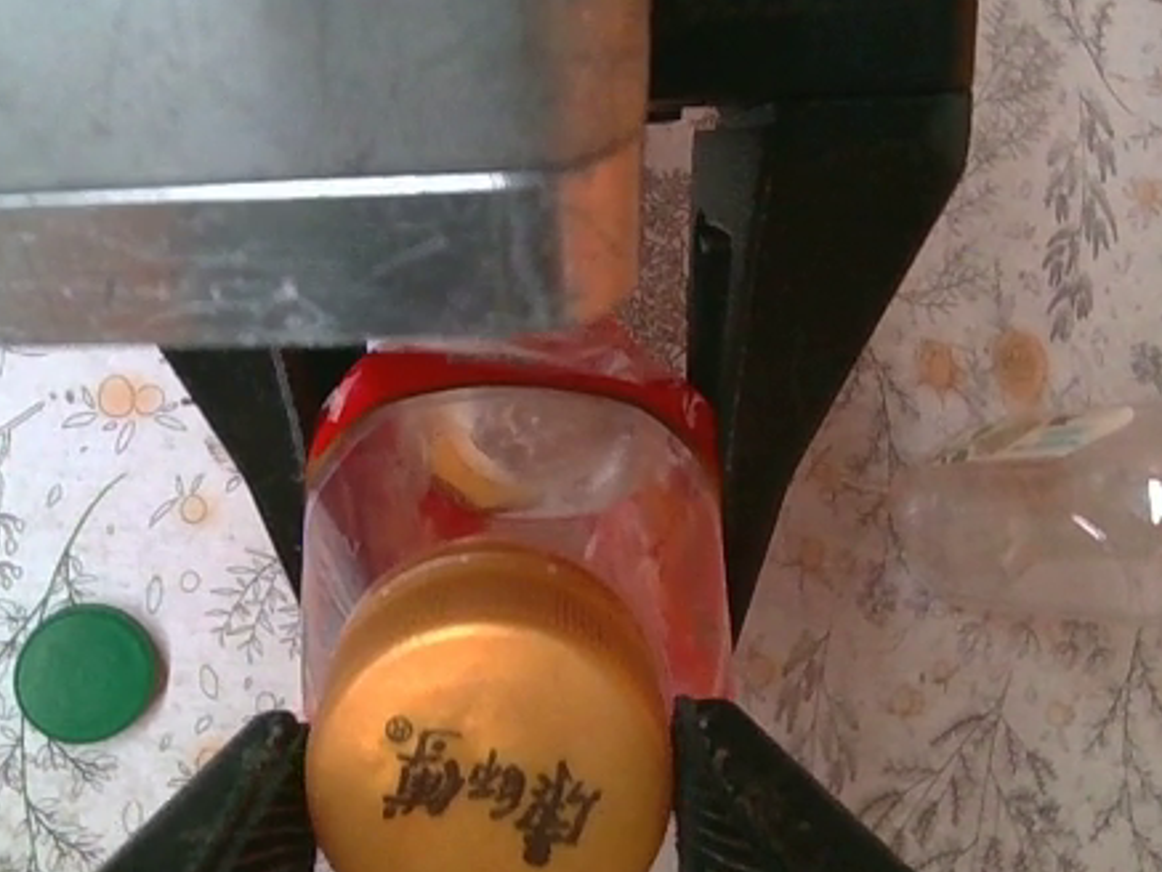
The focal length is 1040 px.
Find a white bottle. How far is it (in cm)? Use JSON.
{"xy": [1134, 514], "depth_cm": 29.3}
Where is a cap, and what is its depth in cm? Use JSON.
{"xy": [487, 743], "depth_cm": 8.2}
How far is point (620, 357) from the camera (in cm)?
12.2
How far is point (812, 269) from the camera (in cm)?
10.6
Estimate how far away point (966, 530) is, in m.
0.354
